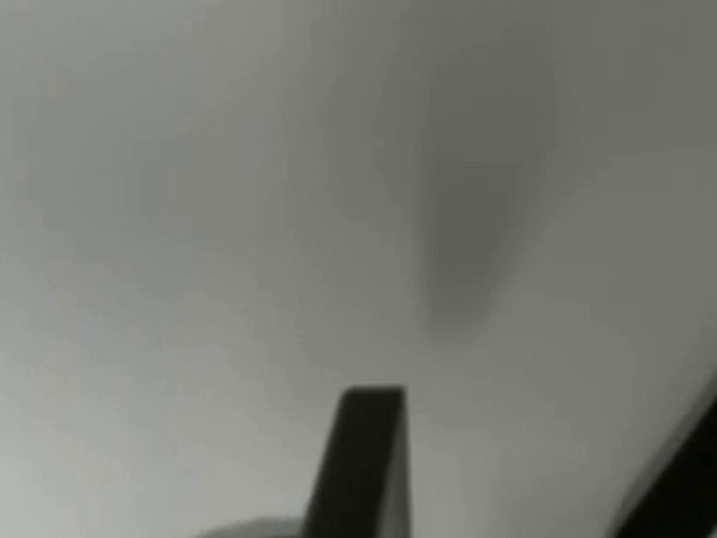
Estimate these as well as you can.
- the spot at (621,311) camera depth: 0.172 m
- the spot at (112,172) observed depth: 0.167 m
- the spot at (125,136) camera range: 0.165 m
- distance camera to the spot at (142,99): 0.163 m
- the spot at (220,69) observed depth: 0.162 m
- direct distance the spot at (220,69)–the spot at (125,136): 0.014 m
